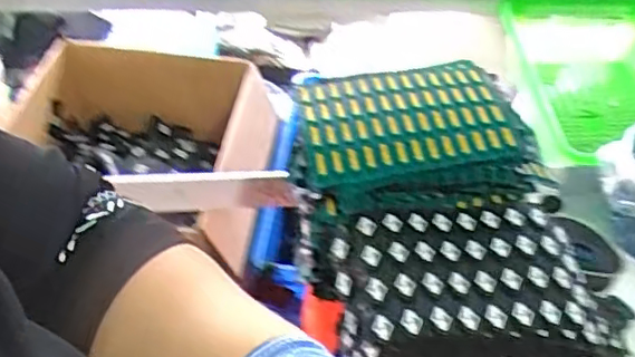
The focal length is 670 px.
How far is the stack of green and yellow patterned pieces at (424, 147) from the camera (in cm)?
65.7
